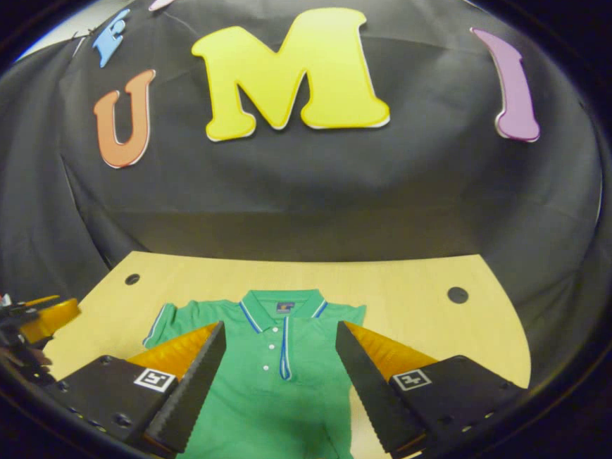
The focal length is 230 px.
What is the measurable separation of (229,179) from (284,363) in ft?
1.326

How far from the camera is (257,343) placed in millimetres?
354

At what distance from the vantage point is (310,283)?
501 millimetres

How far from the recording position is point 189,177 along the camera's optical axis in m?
0.438

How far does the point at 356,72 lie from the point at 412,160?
0.649 feet

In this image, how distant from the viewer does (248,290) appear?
0.484 m

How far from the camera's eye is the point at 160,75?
12.25 inches

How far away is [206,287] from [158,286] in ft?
0.479

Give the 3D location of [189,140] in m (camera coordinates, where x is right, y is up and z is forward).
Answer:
(-0.240, 0.214, 0.392)

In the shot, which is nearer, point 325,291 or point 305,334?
point 305,334

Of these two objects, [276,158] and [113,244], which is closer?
[276,158]

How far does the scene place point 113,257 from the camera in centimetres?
65.2

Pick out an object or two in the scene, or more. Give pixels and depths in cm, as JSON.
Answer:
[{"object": "wooden table", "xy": [413, 299], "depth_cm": 42.4}, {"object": "green polo shirt", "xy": [265, 384], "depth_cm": 27.3}]

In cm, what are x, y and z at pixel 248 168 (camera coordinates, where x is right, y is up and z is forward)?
(-11.0, 13.4, 41.1)

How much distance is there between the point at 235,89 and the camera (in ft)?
1.073

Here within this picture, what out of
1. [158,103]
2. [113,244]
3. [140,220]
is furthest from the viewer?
[113,244]

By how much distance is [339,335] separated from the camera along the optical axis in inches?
5.67

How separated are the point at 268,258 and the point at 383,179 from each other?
35.8cm
